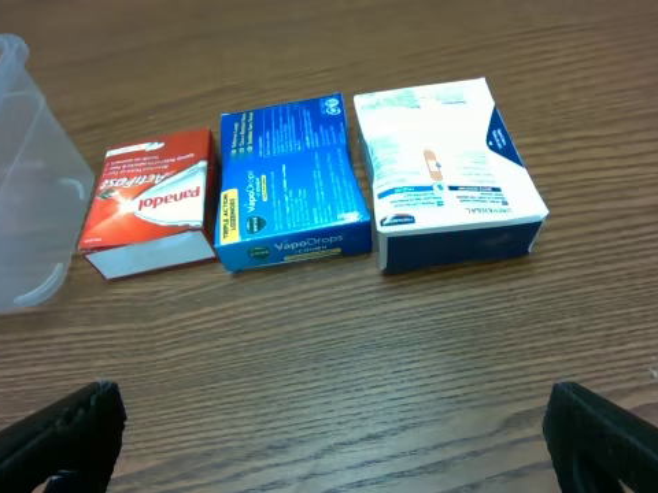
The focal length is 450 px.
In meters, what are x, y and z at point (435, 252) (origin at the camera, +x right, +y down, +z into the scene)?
(0.053, 0.003, 0.222)

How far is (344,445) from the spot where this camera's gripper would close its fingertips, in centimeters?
10.8

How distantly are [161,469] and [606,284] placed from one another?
0.225m

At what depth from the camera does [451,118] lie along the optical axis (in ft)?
0.805

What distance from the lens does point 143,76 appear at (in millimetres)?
389

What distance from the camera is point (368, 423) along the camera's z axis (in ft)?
0.637

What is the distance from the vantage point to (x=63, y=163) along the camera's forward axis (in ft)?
0.899

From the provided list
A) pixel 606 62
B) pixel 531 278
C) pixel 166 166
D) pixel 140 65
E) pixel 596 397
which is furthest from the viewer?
pixel 140 65

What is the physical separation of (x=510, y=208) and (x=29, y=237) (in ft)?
0.823

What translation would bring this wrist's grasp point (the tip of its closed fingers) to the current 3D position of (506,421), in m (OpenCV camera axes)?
(0.075, 0.039, 0.092)

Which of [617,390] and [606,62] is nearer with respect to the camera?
[617,390]

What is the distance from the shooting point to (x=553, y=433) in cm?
9.2

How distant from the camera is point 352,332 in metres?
0.220

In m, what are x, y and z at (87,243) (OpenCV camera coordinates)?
(-0.131, -0.002, 0.239)

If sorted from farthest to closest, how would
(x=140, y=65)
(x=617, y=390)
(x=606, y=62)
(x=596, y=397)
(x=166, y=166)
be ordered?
(x=140, y=65) → (x=606, y=62) → (x=166, y=166) → (x=617, y=390) → (x=596, y=397)

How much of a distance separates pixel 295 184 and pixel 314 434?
12.7 cm

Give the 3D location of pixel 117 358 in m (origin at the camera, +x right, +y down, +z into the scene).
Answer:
(-0.110, 0.058, 0.229)

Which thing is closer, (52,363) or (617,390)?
(617,390)

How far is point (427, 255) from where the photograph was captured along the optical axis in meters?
0.224

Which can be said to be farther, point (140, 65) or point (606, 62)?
point (140, 65)

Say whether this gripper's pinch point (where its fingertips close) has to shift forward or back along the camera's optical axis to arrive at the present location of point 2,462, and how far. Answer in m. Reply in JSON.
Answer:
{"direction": "back", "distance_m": 0.032}

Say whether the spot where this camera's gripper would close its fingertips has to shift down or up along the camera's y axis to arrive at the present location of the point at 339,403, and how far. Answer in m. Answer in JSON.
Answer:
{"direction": "down", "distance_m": 0.036}

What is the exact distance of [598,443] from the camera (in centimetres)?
7.6

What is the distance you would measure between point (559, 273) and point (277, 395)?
0.499ft

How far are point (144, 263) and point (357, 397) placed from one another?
140 millimetres

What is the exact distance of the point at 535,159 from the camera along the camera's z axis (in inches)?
10.62

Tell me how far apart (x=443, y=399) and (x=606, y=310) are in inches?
3.54
